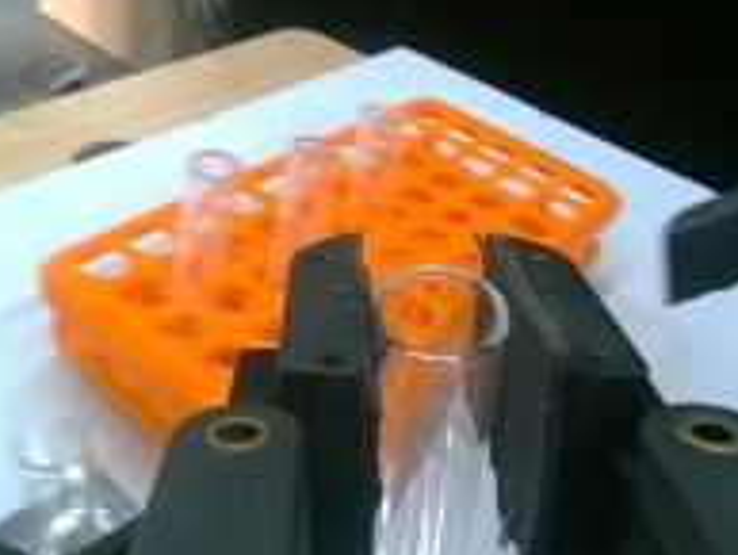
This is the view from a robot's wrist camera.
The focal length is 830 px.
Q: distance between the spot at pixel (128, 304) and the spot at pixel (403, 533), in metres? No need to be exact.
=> Roughly 0.21 metres
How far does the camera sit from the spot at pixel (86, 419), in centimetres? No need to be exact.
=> Roughly 30 centimetres
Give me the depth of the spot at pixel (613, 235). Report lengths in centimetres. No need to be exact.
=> Roughly 46 centimetres
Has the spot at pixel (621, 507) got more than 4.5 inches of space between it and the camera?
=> No
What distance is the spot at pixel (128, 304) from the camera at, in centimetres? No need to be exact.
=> Roughly 28 centimetres
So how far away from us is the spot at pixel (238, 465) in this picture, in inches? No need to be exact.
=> Roughly 3 inches
